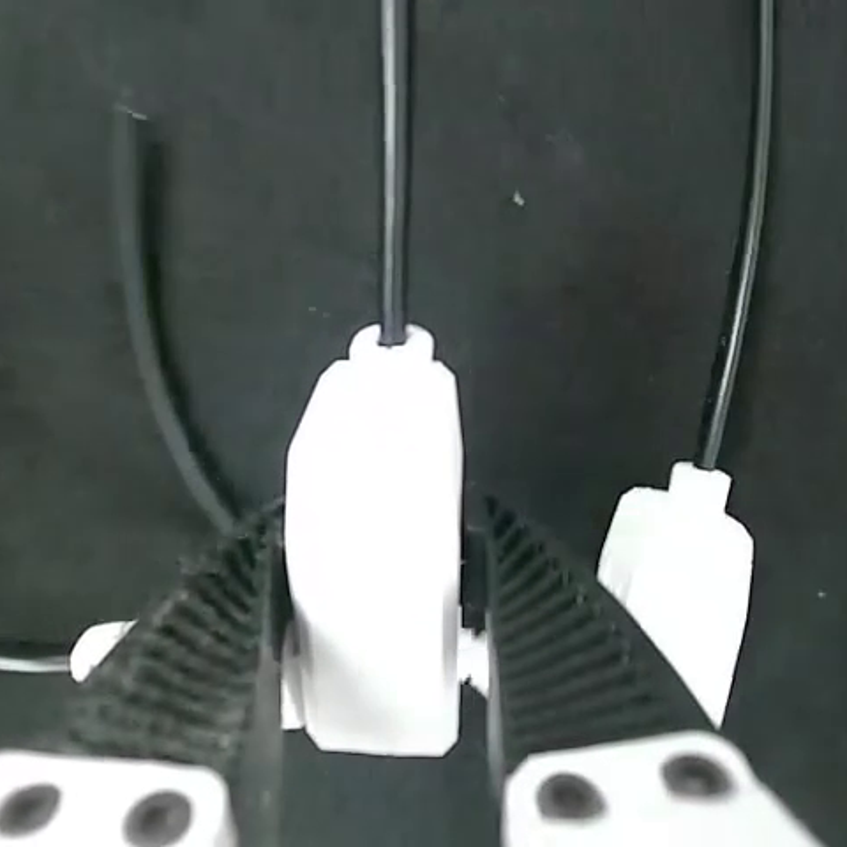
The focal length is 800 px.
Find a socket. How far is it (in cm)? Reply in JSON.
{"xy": [374, 479], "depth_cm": 10.5}
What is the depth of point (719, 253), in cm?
16.4
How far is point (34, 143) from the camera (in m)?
0.163
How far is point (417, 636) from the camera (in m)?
0.112
